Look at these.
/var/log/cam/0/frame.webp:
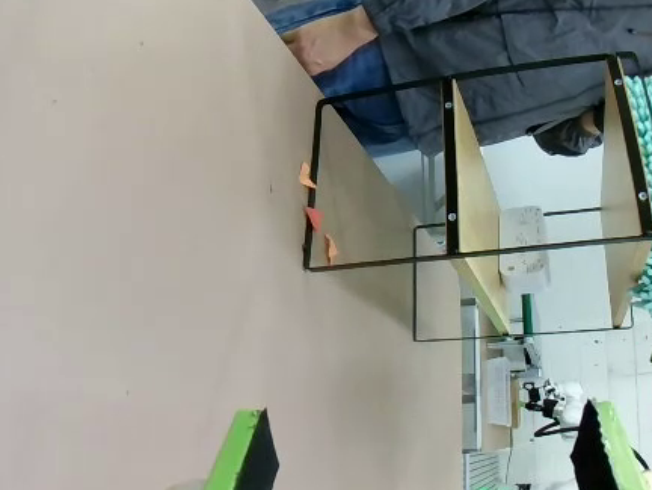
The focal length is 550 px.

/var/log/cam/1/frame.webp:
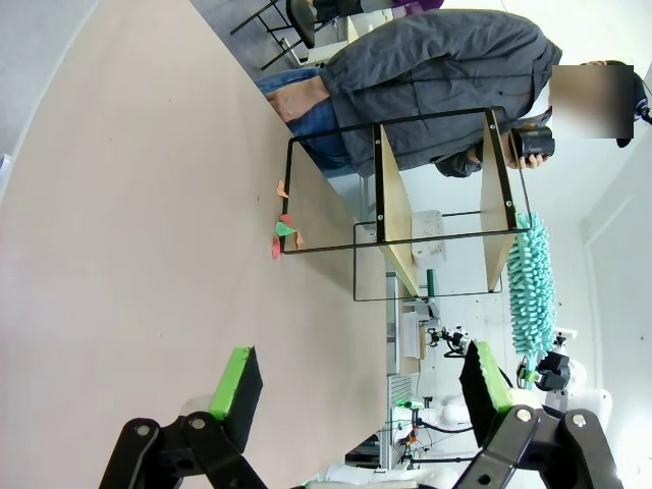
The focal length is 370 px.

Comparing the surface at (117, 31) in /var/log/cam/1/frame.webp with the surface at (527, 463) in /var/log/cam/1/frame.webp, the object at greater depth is the surface at (117, 31) in /var/log/cam/1/frame.webp.
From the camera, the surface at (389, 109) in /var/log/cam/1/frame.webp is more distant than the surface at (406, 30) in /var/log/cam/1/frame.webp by 130 millimetres.
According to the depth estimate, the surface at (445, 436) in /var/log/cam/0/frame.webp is 1030 millimetres from the camera.
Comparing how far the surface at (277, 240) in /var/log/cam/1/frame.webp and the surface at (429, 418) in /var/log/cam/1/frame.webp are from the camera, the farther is the surface at (429, 418) in /var/log/cam/1/frame.webp.
